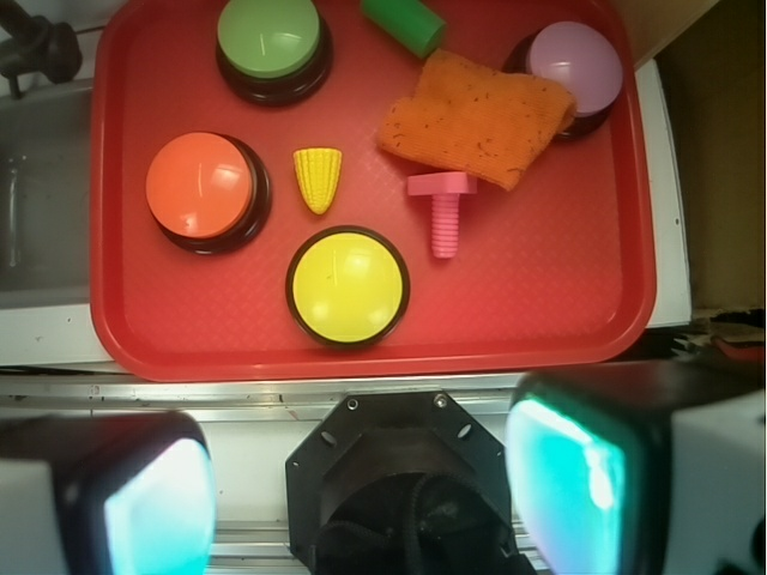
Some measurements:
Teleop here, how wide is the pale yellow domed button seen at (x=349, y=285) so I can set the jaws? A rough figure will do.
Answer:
approximately 8 cm
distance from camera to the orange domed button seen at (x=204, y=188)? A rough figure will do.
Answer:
approximately 26 cm
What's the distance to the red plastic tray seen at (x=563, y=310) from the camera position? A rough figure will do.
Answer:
approximately 29 cm
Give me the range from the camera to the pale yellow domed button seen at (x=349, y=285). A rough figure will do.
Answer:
approximately 25 cm
